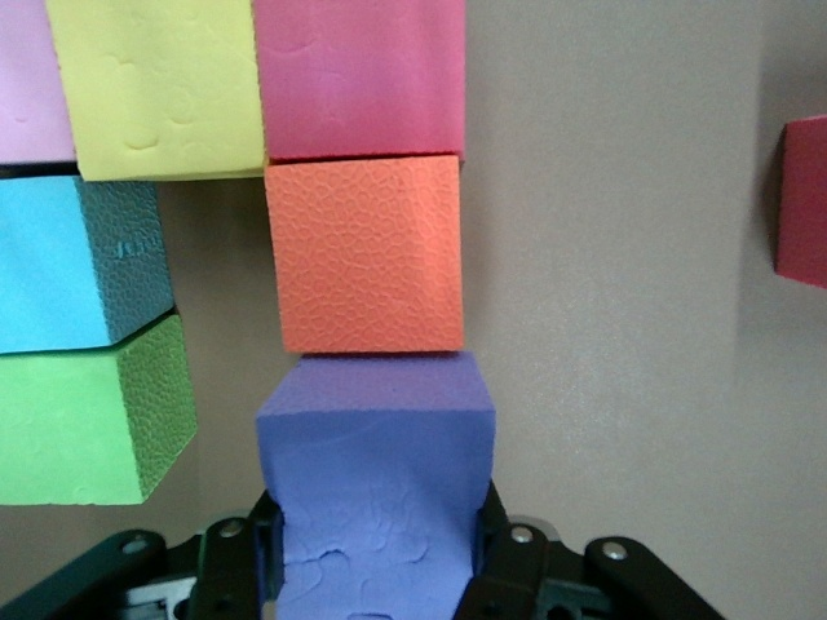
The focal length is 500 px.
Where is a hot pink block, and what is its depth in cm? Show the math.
Location: (803, 238)
Endpoints: (801, 119), (801, 280)
Size in the image = 280 - 119 = 161 px
Actual size: about 5.8 cm
Depth = focal length * actual size / size in the image = 500 * 5.8 / 161 = 18.0 cm
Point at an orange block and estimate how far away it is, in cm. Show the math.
Location: (366, 229)
Endpoints: (361, 160), (368, 351)
Size in the image = sqrt((368 - 361)^2 + (351 - 160)^2) = 191 px
Actual size: about 5.9 cm
Depth = focal length * actual size / size in the image = 500 * 5.9 / 191 = 15.4 cm
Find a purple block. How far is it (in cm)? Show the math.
Location: (377, 444)
Endpoints: (269, 490), (487, 484)
Size in the image = sqrt((487 - 269)^2 + (490 - 484)^2) = 218 px
Actual size: about 5.4 cm
Depth = focal length * actual size / size in the image = 500 * 5.4 / 218 = 12.4 cm
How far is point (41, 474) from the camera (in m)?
0.18
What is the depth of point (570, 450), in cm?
22.9
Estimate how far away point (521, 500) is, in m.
0.24
